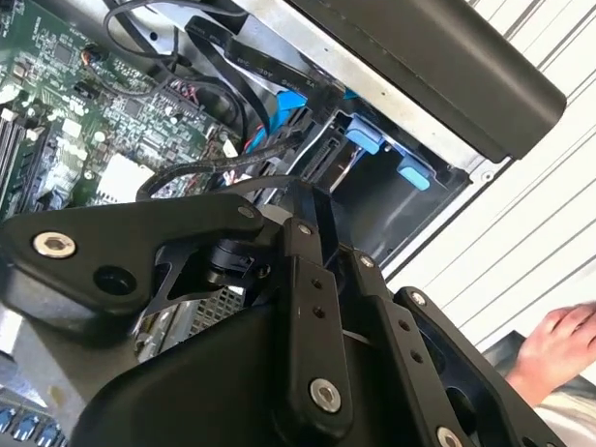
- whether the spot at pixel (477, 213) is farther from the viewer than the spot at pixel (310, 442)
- Yes.
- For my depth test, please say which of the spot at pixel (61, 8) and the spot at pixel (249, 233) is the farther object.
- The more distant is the spot at pixel (61, 8).
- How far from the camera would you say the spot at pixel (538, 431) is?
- Around 3.3 inches.
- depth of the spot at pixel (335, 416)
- The camera is 2.5 inches from the spot at pixel (335, 416).
